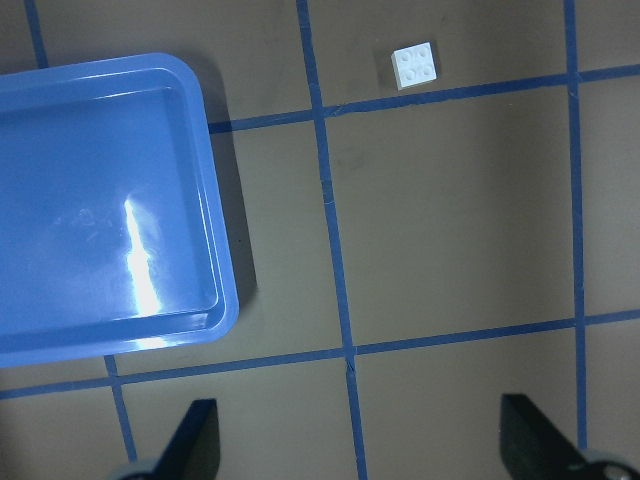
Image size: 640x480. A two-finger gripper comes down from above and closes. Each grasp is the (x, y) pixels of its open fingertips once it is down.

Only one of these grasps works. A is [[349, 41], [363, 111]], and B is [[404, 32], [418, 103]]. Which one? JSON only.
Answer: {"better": "B", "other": "misses"}

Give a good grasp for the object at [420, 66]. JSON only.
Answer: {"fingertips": [[382, 75], [440, 60]]}

